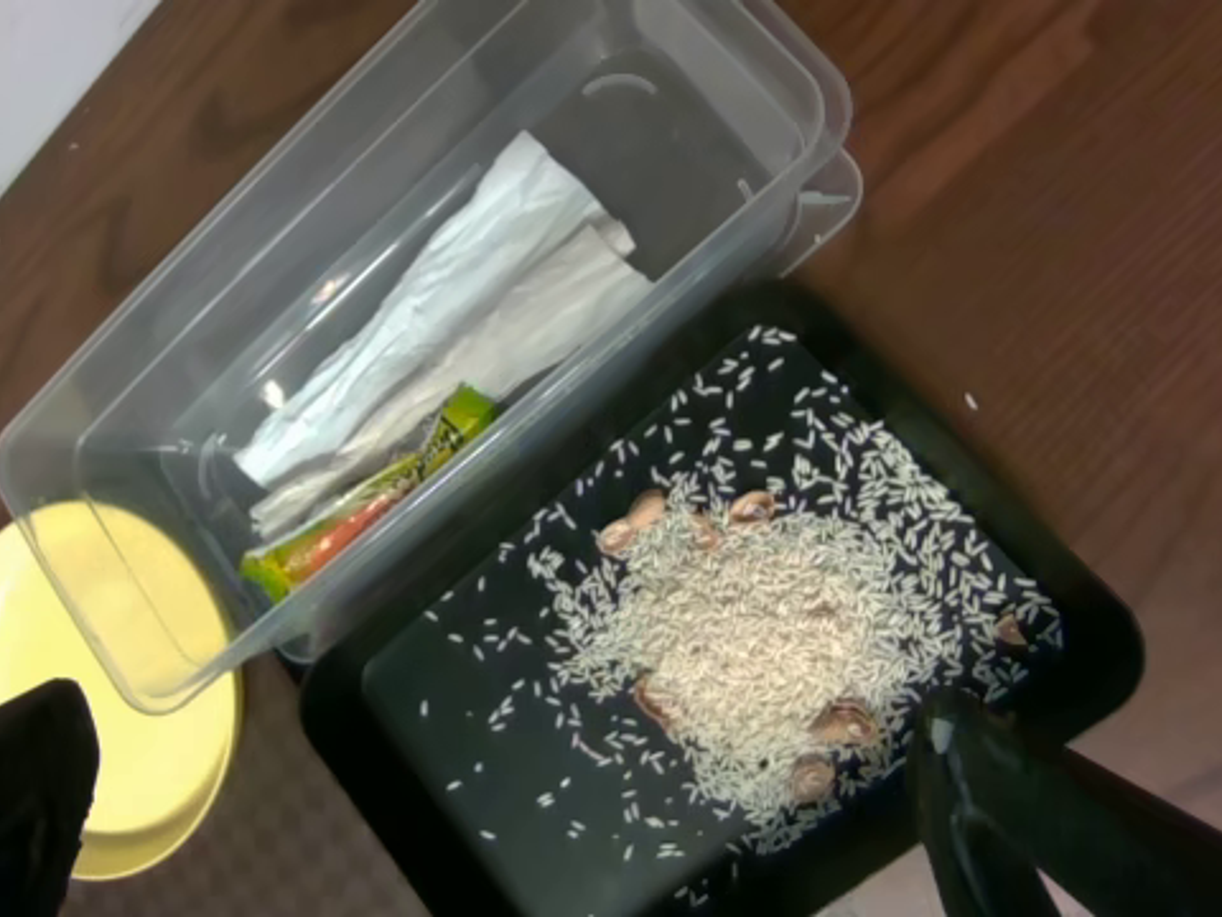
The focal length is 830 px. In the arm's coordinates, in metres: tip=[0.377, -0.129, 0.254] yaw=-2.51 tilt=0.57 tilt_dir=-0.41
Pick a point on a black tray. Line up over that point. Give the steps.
Black tray: pixel (393, 752)
Where the gripper would land: (689, 576)
Gap right in the picture: about -0.131 m
Gap up in the picture: about -0.084 m
Picture right, in the arm's axes = (cos(yaw), sin(yaw)) = (cos(-2.51), sin(-2.51)) = (-0.807, -0.590)
Picture up, in the arm's axes = (-sin(yaw), cos(yaw)) = (0.590, -0.807)
Move = gap right * picture right + gap up * picture up = -0.131 * (-0.807, -0.590) + (-0.084) * (0.590, -0.807) = (0.056, 0.145) m
Target = tip + move = (0.377, -0.129) + (0.056, 0.145) = (0.433, 0.016) m
Length of the move = sqrt(0.056^2 + 0.145^2) = 0.155 m
Lined up to begin with (within 0.02 m)? 0.155 >= 0.02, so no
